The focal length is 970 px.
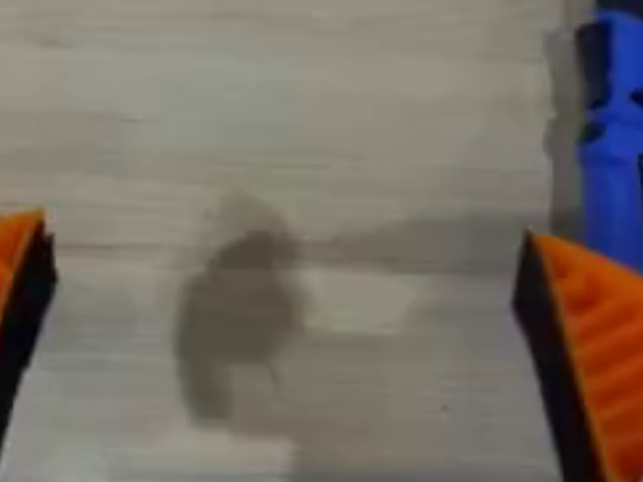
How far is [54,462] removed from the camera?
403mm

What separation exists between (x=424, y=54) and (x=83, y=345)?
19.1 centimetres

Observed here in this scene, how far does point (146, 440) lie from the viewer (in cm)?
40.5

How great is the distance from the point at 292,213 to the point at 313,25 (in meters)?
0.082

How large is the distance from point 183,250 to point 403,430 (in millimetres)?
117

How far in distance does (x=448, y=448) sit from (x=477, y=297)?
63mm

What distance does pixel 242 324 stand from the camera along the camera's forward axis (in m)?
0.408

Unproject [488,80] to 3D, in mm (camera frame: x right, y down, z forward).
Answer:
(71, -69, 416)

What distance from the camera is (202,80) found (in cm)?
41.2

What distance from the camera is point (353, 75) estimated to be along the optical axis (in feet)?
1.360

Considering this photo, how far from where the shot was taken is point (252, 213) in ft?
1.346

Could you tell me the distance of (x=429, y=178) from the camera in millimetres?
413

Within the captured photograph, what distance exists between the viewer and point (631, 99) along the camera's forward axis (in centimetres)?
38.1

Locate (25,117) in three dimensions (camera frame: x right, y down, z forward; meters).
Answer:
(-0.128, -0.053, 0.409)

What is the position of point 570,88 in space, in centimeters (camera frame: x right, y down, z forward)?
(10.5, -6.5, 41.7)

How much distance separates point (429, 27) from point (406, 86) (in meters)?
0.028

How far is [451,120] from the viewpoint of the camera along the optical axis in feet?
1.361
